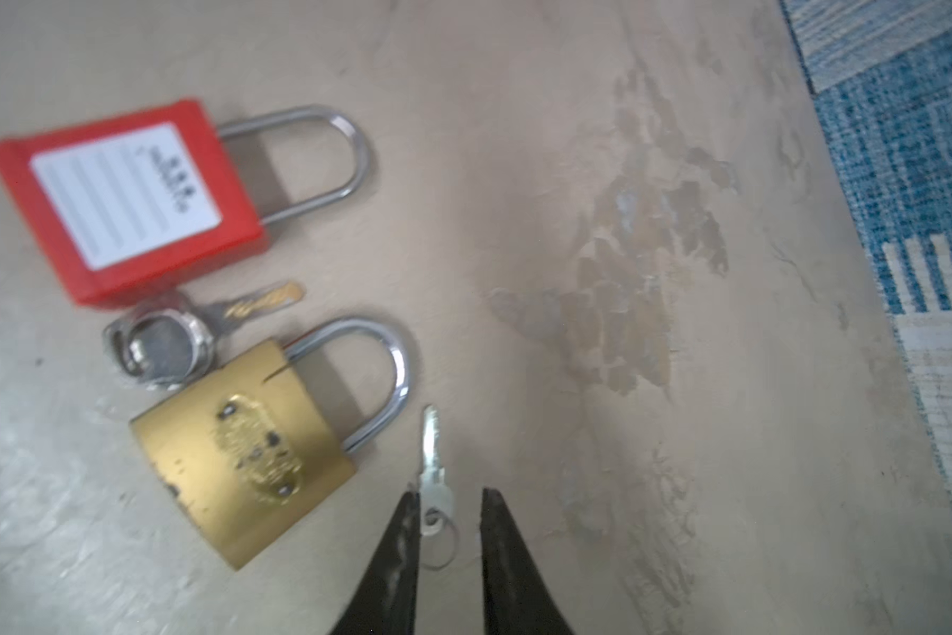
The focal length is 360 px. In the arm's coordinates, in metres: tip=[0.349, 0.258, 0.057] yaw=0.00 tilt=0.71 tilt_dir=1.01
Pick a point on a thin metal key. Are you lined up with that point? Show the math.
Thin metal key: pixel (163, 340)
Spot straight below the gripper: (402, 473)
Gap right in the picture ≈ -0.073 m
Gap up in the picture ≈ 0.045 m
Picture right, in the arm's axes = (cos(yaw), sin(yaw)) = (cos(0.00), sin(0.00)) = (1.000, 0.000)
Picture up, in the arm's axes = (-sin(yaw), cos(yaw)) = (0.000, 1.000)
Move = gap right * picture right + gap up * picture up = -0.073 * (1.000, 0.000) + 0.045 * (0.000, 1.000) = (-0.073, 0.045) m
Target = tip + move = (0.349, 0.258) + (-0.073, 0.045) = (0.276, 0.303) m
Distance to move = sqrt((-0.073)^2 + 0.045^2) = 0.086 m
Lined up (within 0.02 m)? 0.086 >= 0.02, so no
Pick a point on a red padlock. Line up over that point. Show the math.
Red padlock: pixel (128, 192)
Spot straight below the gripper: (402, 473)
Gap right in the picture ≈ -0.078 m
Gap up in the picture ≈ 0.078 m
Picture right, in the arm's axes = (cos(yaw), sin(yaw)) = (cos(0.00), sin(0.00)) = (1.000, 0.000)
Picture up, in the arm's axes = (-sin(yaw), cos(yaw)) = (0.000, 1.000)
Move = gap right * picture right + gap up * picture up = -0.078 * (1.000, 0.000) + 0.078 * (0.000, 1.000) = (-0.078, 0.078) m
Target = tip + move = (0.349, 0.258) + (-0.078, 0.078) = (0.271, 0.336) m
Distance to move = sqrt((-0.078)^2 + 0.078^2) = 0.110 m
Already lined up (within 0.02 m)? 0.110 >= 0.02, so no
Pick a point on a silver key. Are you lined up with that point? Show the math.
Silver key: pixel (435, 492)
Spot straight below the gripper: (402, 473)
Gap right in the picture ≈ 0.013 m
Gap up in the picture ≈ -0.008 m
Picture right, in the arm's axes = (cos(yaw), sin(yaw)) = (cos(0.00), sin(0.00)) = (1.000, 0.000)
Picture up, in the arm's axes = (-sin(yaw), cos(yaw)) = (0.000, 1.000)
Move = gap right * picture right + gap up * picture up = 0.013 * (1.000, 0.000) + (-0.008) * (0.000, 1.000) = (0.013, -0.008) m
Target = tip + move = (0.349, 0.258) + (0.013, -0.008) = (0.362, 0.250) m
Distance to move = sqrt(0.013^2 + (-0.008)^2) = 0.015 m
Lined up (within 0.02 m)? 0.015 < 0.02, so yes
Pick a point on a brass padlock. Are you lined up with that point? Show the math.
Brass padlock: pixel (248, 455)
Spot straight below the gripper: (402, 473)
Gap right in the picture ≈ -0.049 m
Gap up in the picture ≈ 0.015 m
Picture right, in the arm's axes = (cos(yaw), sin(yaw)) = (cos(0.00), sin(0.00)) = (1.000, 0.000)
Picture up, in the arm's axes = (-sin(yaw), cos(yaw)) = (0.000, 1.000)
Move = gap right * picture right + gap up * picture up = -0.049 * (1.000, 0.000) + 0.015 * (0.000, 1.000) = (-0.049, 0.015) m
Target = tip + move = (0.349, 0.258) + (-0.049, 0.015) = (0.300, 0.273) m
Distance to move = sqrt((-0.049)^2 + 0.015^2) = 0.051 m
Lined up (within 0.02 m)? 0.051 >= 0.02, so no
